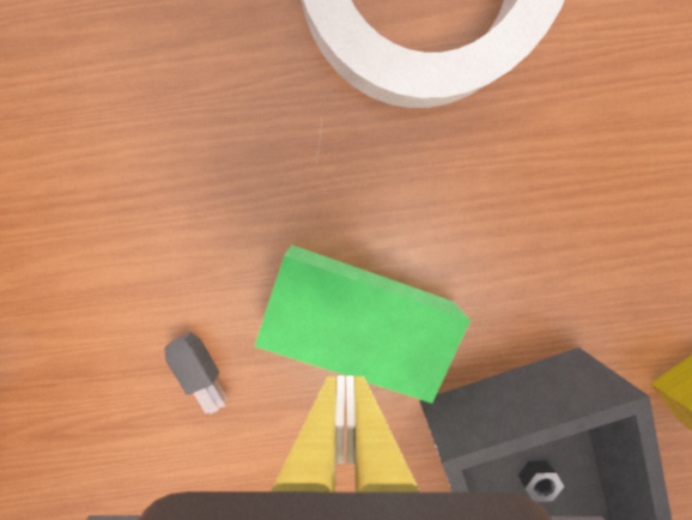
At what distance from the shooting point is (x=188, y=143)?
183 millimetres

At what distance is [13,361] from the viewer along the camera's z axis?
20.4 centimetres

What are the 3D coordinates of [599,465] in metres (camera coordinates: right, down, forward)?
(0.148, 0.121, 0.220)

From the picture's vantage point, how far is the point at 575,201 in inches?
7.64

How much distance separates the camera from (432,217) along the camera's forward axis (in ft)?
0.636

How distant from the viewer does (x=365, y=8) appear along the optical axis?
0.174 metres

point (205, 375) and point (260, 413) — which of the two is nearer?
point (205, 375)

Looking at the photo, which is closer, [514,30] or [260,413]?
[514,30]

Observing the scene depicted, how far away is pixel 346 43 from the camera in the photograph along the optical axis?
15.4 cm

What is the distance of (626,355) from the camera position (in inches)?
8.37

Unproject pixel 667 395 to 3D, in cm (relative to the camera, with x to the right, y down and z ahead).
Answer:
(17.5, 7.5, 20.7)

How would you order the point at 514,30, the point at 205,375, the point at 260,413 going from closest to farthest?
the point at 514,30
the point at 205,375
the point at 260,413

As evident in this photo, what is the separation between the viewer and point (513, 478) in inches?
8.83

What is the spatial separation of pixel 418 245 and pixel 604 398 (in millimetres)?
109

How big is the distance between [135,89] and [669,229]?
271 mm

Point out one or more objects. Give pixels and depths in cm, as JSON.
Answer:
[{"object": "block", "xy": [360, 325], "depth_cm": 17.5}, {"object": "plug", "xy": [195, 370], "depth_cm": 19.2}, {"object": "tray", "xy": [583, 461], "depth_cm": 22.3}, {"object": "nut", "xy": [542, 487], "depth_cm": 22.1}]

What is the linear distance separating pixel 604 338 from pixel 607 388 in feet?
0.145

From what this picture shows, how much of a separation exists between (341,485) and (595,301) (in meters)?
0.179
